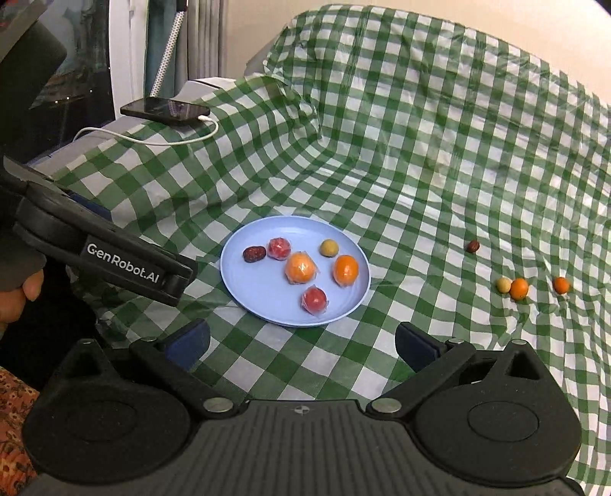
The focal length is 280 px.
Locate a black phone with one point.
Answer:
(164, 109)

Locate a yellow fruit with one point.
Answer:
(503, 284)

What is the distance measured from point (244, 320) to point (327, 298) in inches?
4.30

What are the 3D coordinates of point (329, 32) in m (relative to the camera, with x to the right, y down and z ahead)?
(0.065, -0.564, 0.560)

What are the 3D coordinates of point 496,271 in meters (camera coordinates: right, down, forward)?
(0.356, 0.032, 0.441)

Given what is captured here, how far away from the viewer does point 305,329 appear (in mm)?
330

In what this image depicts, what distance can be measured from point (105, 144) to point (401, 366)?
47.2 cm

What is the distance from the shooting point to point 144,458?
0.04m

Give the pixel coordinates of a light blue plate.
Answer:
[264,305]

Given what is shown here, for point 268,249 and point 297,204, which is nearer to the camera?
point 268,249

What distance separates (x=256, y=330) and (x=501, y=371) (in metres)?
0.29

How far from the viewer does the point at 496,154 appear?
1.757 feet

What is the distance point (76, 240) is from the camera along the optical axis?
0.08 meters

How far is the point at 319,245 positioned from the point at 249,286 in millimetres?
132

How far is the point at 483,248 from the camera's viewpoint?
482 millimetres

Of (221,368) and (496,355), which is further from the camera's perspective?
(221,368)

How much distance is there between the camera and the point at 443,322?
350 millimetres

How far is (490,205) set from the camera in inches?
21.95

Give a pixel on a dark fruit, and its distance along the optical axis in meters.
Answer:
[472,246], 0.467 meters

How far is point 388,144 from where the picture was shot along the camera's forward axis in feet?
2.05

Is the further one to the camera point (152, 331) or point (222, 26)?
point (222, 26)
